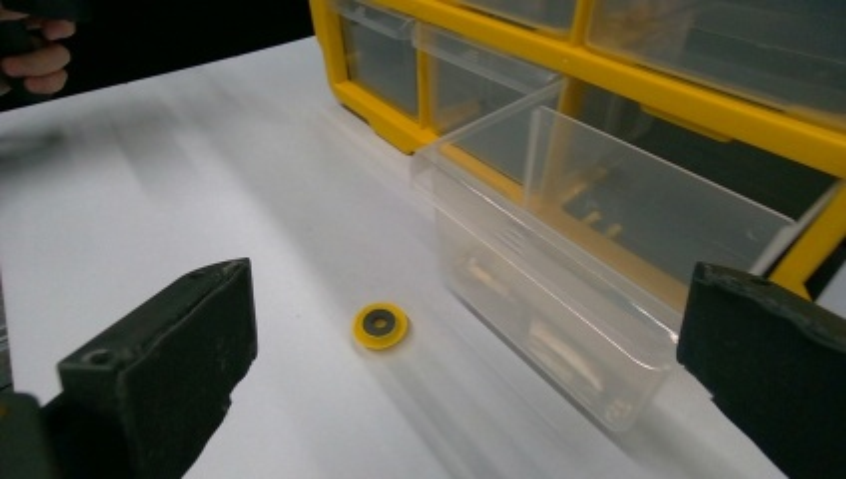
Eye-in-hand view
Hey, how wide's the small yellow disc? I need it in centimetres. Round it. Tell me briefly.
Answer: The small yellow disc measures 3 centimetres across.
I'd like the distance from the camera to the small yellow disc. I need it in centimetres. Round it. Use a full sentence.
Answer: The distance from the camera to the small yellow disc comes out to 24 centimetres.
